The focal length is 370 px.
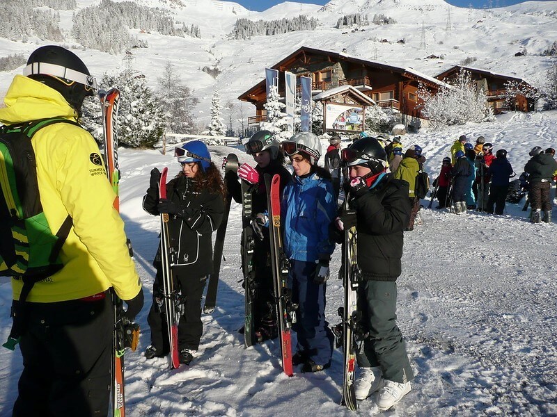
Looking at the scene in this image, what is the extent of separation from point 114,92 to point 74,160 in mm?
1347

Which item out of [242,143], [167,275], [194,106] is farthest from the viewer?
[194,106]

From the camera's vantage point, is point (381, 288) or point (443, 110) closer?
point (381, 288)

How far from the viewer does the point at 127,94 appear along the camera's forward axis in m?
20.1

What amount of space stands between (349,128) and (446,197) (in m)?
16.3

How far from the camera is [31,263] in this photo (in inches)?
68.1

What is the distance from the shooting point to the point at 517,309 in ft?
14.4

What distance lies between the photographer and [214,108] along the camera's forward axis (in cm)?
3700

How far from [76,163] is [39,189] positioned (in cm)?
21

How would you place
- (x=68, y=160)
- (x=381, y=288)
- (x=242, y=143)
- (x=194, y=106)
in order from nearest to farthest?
(x=68, y=160) < (x=381, y=288) < (x=242, y=143) < (x=194, y=106)

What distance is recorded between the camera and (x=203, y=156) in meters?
3.31

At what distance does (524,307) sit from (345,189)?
3.29 meters

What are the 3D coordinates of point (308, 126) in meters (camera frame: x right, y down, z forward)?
(1.78, -4.98, 22.28)

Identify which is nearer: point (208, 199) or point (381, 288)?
point (381, 288)

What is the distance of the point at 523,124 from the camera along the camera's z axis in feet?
76.1

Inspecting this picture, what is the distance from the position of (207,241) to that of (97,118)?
20961 millimetres

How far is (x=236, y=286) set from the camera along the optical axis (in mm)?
5410

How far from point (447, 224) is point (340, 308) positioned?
302 inches

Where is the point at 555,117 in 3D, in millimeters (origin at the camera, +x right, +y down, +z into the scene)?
(19571, -6475, 26125)

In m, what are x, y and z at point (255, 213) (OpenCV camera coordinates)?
(-0.23, 0.05, 3.77)

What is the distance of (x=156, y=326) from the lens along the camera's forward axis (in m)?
3.33

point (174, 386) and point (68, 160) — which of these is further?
point (174, 386)

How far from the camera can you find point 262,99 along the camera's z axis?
3553cm
